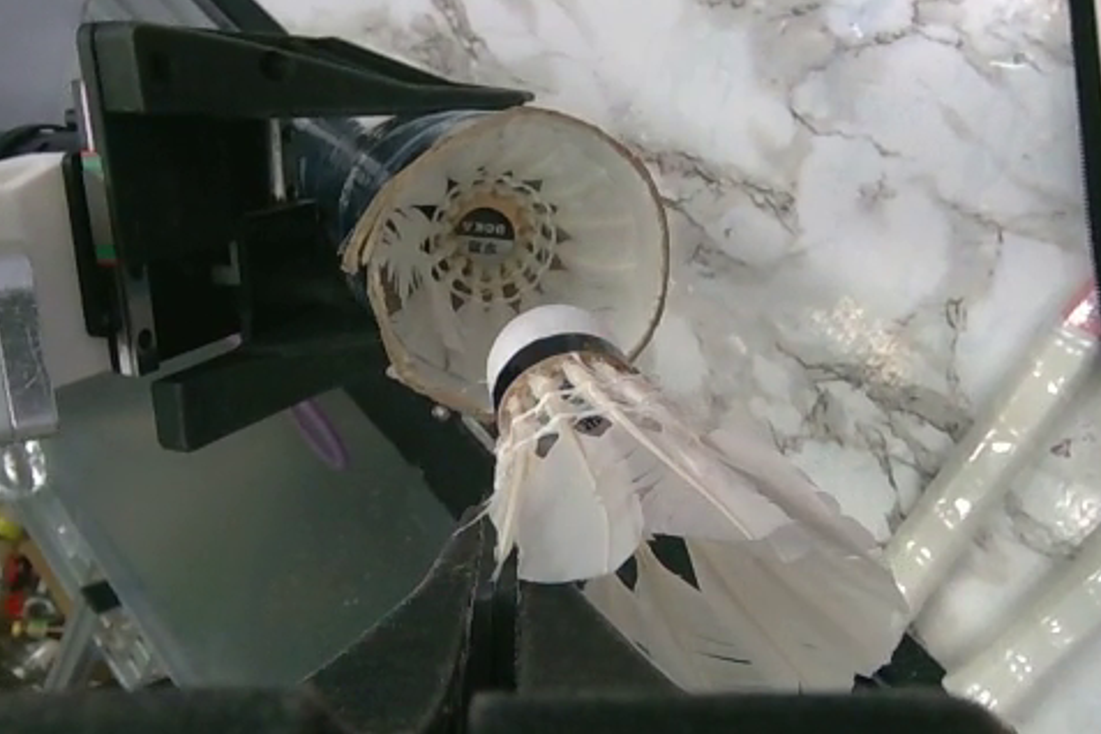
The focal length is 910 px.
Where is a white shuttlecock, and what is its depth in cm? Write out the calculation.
Position in the image: (527, 208)
Opposite edges: (377, 320), (653, 191)
Size in the image = √((653 − 377)² + (320 − 191)²) = 305 px
Actual size ≈ 6.7 cm
Depth = focal length × actual size / size in the image = 910 × 6.7 / 305 = 20.0 cm
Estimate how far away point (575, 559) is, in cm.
11.6
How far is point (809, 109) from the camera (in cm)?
40.3
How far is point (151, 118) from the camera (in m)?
0.240
